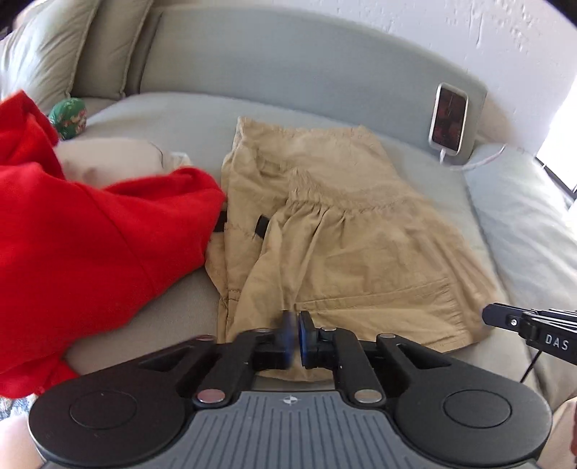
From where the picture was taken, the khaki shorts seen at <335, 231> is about 235 millimeters away.
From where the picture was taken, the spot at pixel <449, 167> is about 523 millimeters away.
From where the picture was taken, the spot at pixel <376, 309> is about 186 millimeters away.
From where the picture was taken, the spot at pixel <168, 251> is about 164 millimeters away.
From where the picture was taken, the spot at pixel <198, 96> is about 484 millimeters away.
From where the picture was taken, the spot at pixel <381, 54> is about 460 millimeters away.
